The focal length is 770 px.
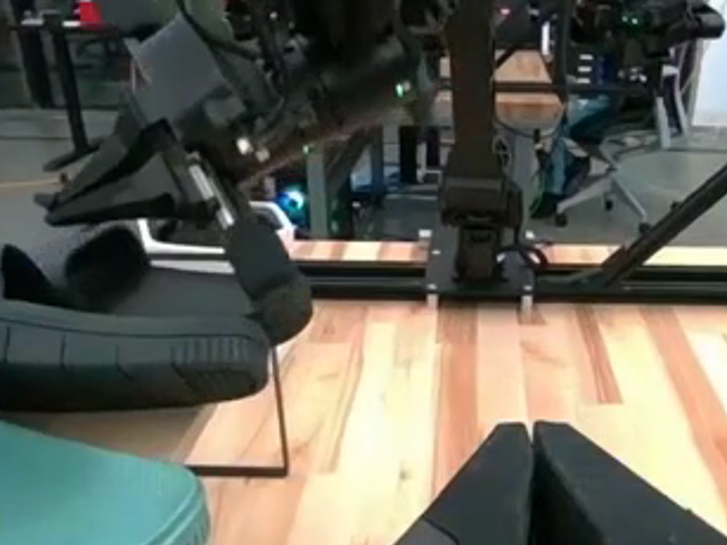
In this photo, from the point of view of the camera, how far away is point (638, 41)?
217.3 centimetres

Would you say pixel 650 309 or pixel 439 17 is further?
pixel 650 309

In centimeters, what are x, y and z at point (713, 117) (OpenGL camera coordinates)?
(219.0, 97.5, -461.5)

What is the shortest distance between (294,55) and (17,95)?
211.96 inches

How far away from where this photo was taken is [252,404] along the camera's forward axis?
2.298ft

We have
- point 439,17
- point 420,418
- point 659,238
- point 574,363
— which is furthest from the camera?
point 659,238

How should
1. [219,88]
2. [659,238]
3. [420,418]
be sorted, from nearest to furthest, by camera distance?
[219,88] < [420,418] < [659,238]

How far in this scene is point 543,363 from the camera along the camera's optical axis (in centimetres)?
74.2

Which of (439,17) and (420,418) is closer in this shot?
(439,17)

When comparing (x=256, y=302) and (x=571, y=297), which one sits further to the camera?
(x=571, y=297)

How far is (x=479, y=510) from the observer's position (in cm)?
7.3

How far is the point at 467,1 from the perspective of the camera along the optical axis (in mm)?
676

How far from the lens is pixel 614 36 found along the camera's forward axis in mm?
2289

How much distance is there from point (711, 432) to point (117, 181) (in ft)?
1.639

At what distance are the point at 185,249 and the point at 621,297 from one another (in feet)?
1.578

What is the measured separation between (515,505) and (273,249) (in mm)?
334

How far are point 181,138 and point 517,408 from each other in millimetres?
397

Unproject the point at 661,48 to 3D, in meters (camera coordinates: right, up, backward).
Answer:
(0.843, 0.633, -2.115)

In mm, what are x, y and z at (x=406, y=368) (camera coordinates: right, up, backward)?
(43, -94, -745)

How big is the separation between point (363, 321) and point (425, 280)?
0.103m

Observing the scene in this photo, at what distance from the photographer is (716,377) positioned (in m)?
0.695

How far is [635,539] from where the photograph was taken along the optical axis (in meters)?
0.065

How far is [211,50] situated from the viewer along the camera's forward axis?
390 mm
